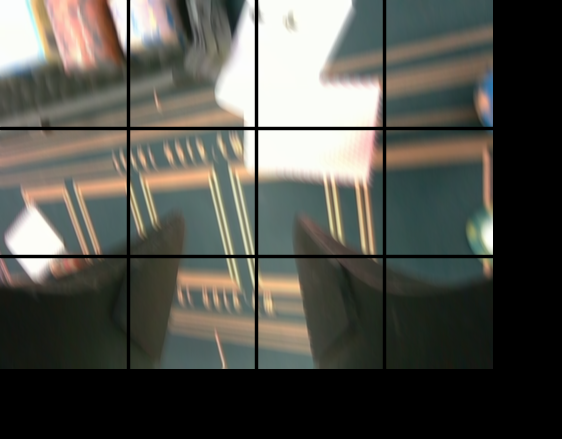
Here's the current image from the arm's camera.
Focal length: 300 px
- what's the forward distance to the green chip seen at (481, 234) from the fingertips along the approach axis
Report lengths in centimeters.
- 1.1 centimetres
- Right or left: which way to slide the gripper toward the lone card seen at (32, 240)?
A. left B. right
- A
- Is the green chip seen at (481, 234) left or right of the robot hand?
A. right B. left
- A
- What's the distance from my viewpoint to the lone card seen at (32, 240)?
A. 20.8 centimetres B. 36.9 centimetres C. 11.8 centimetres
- B
